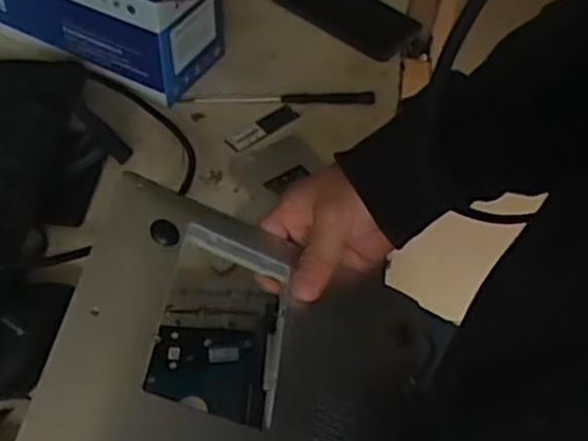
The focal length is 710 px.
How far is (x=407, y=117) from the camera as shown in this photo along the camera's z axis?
1.515 feet

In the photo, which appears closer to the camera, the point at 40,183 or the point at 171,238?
the point at 171,238

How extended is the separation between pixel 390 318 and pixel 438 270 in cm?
4.7

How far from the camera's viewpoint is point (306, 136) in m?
0.649

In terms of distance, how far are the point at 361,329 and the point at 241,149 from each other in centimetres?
22.4

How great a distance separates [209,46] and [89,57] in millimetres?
107

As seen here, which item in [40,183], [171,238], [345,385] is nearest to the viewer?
[171,238]

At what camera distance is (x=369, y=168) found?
46.8cm

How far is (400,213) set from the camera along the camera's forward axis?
471mm

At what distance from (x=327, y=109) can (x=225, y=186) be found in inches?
5.16

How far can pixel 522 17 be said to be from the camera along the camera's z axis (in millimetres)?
2220

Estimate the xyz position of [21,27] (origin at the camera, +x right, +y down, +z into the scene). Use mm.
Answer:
(-245, -174, 641)

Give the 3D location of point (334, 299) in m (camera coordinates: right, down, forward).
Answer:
(0.028, 0.054, 0.488)

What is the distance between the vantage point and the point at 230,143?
628mm

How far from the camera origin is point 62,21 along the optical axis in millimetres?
611

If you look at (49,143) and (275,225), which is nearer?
(275,225)

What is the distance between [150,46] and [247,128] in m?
0.111

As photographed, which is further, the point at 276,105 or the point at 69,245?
the point at 276,105

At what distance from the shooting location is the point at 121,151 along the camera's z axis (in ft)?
1.968

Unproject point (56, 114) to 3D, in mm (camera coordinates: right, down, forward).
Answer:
(-196, -88, 592)

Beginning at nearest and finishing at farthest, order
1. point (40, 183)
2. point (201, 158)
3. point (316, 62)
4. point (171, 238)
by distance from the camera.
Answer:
point (171, 238)
point (40, 183)
point (201, 158)
point (316, 62)

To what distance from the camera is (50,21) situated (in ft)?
2.029

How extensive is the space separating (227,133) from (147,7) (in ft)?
0.434
